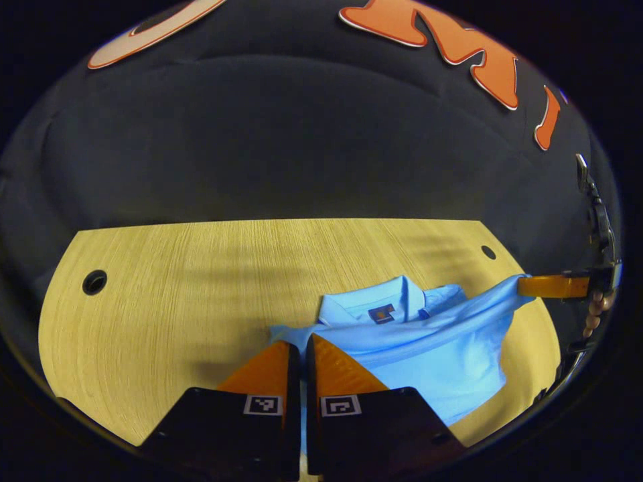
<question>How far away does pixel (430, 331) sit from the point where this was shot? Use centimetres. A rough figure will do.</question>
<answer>23cm from the camera.</answer>
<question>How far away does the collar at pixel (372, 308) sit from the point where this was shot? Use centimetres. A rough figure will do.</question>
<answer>28cm from the camera.</answer>
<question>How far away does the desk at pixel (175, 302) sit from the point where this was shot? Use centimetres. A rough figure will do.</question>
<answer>22cm from the camera.</answer>
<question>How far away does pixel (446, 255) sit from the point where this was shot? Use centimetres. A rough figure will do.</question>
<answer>42cm from the camera.</answer>
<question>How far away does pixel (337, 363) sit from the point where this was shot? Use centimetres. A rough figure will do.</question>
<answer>10cm from the camera.</answer>
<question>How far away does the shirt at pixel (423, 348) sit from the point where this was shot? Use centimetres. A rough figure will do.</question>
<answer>22cm from the camera.</answer>
